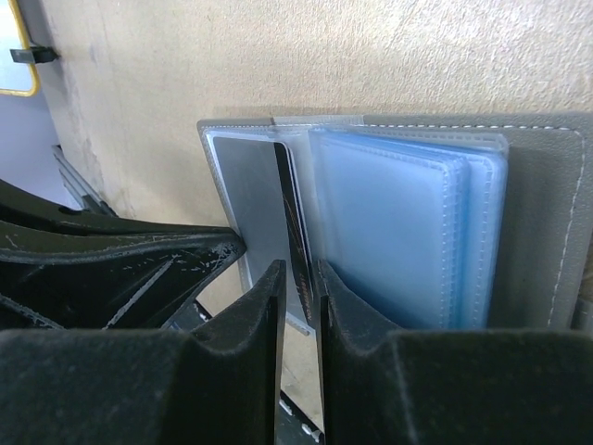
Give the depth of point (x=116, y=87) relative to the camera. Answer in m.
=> 0.289 meters
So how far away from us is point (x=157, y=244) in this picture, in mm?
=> 165 millimeters
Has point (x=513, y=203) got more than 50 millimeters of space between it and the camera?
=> Yes
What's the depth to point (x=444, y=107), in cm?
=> 9.3 centimeters
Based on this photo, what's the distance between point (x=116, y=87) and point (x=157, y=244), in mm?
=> 191 millimeters
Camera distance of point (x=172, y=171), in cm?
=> 25.2 centimeters
